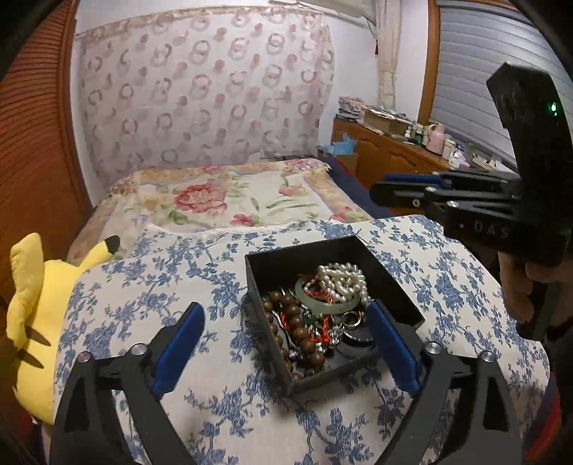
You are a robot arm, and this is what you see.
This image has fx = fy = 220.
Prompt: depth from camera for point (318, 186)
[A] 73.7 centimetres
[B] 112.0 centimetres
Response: B

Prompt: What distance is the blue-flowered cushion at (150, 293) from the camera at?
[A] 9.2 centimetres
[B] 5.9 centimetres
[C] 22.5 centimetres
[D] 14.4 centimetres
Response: C

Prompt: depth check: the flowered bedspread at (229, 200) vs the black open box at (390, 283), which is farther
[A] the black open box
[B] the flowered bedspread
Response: B

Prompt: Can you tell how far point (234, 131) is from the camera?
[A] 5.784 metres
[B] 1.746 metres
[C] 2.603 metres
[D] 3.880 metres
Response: B

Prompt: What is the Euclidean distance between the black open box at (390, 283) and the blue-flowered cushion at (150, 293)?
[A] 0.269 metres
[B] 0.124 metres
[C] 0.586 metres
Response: A

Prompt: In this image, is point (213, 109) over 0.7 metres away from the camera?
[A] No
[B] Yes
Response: B

